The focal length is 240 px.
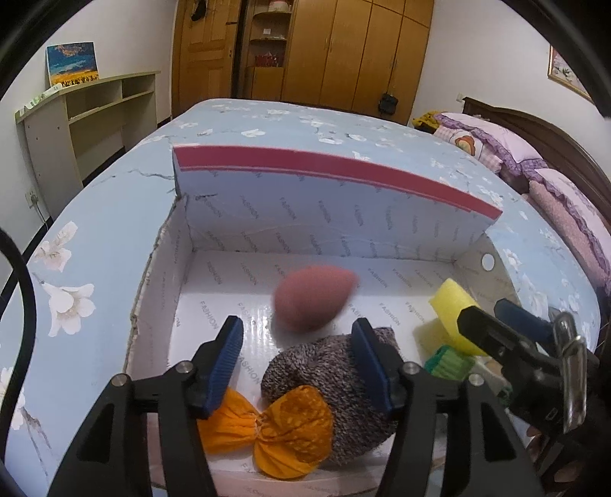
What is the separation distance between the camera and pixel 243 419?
87 mm

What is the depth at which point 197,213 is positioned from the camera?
152 millimetres

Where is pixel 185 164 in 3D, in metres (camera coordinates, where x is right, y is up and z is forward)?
(-0.066, 0.058, 0.120)

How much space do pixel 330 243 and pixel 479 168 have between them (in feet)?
3.338

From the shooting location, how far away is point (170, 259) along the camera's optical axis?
13.0cm

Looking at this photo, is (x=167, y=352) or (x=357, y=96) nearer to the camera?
(x=167, y=352)

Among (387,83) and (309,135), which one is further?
(387,83)

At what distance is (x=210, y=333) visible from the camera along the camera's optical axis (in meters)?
0.139

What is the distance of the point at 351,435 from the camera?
0.272ft

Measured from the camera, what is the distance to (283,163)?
130 millimetres

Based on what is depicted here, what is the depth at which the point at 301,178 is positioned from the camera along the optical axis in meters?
0.139

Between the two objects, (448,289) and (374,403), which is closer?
(374,403)

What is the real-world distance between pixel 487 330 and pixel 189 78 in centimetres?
338.7

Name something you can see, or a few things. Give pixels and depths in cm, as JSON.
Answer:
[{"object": "pink sponge", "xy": [311, 298], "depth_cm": 12.6}, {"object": "box", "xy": [336, 213], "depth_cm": 16.7}, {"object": "bed", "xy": [95, 244], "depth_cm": 17.1}]

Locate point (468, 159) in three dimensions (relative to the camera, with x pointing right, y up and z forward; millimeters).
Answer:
(801, 469, 786)

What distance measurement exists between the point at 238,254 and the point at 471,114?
2.407 metres

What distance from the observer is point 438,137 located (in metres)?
1.147

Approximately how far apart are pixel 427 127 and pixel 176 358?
229.8 centimetres
